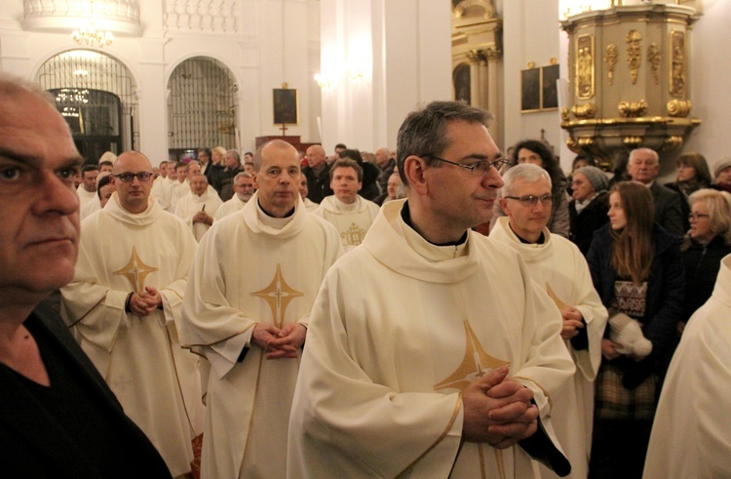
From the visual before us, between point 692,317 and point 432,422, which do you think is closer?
point 432,422

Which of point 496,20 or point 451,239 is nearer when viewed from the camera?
point 451,239

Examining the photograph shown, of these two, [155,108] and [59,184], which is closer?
[59,184]

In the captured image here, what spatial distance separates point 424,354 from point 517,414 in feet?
1.19

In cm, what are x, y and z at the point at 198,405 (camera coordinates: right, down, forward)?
(-120, 119, 527)

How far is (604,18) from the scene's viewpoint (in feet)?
29.5

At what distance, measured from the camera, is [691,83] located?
893 centimetres

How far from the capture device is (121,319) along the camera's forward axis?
15.3 feet

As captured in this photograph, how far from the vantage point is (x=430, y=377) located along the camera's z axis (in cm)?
246

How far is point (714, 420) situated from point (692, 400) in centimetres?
17

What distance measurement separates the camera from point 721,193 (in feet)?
15.5

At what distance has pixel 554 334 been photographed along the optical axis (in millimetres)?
2791

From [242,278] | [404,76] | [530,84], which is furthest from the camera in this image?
[530,84]

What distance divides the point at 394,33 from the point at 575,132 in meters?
6.09

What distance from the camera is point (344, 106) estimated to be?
17.7 meters

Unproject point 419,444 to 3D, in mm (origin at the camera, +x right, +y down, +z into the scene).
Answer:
(168, 636, 2287)

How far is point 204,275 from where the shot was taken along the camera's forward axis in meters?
4.09

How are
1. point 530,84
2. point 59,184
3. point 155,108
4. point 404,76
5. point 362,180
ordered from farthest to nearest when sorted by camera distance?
1. point 155,108
2. point 530,84
3. point 404,76
4. point 362,180
5. point 59,184

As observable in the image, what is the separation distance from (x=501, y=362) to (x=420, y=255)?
0.47 meters

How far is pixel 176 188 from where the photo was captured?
14.9 meters

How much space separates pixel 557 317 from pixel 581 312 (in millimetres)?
1172

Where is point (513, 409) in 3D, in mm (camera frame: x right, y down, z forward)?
(454, 521, 2264)

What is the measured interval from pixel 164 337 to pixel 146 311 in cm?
36
